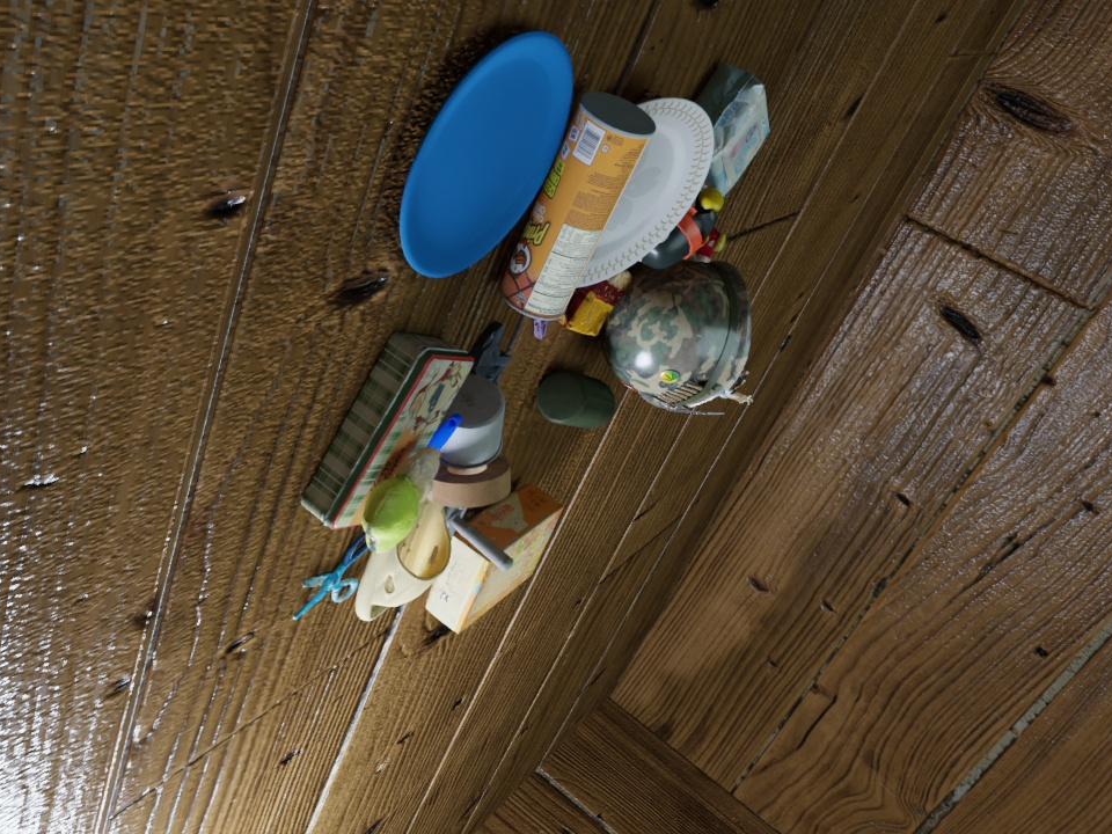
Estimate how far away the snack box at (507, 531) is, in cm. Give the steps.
Opposite edges: (546, 494), (437, 620)
Real size across the line of sight ≈ 23.5 cm
Size in pixels = √((546 − 437)² + (620 − 494)²) = 167 px
Focal length ≈ 1060 px
Distance from the camera = focal length × real size ÷ size in pixels = 1060 × 23.5 ÷ 167 = 149.2 cm
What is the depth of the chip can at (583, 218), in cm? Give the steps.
Opposite edges: (624, 100), (519, 313)
Real size across the line of sight ≈ 23.1 cm
Size in pixels = √((624 − 519)² + (313 − 100)²) = 237 px
Distance from the camera = focal length × real size ÷ size in pixels = 1060 × 23.1 ÷ 237 = 103.3 cm
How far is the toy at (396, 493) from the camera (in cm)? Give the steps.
Opposite edges: (421, 448), (374, 552)
Real size across the line of sight ≈ 11.3 cm
Size in pixels = √((421 − 374)² + (552 − 448)²) = 114 px
Distance from the camera = focal length × real size ÷ size in pixels = 1060 × 11.3 ÷ 114 = 105.1 cm
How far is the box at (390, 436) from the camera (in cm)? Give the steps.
Opposite edges: (438, 339), (332, 529)
Real size across the line of sight ≈ 21.5 cm
Size in pixels = √((438 − 332)² + (529 − 339)²) = 218 px
Distance from the camera = focal length × real size ÷ size in pixels = 1060 × 21.5 ÷ 218 = 104.5 cm
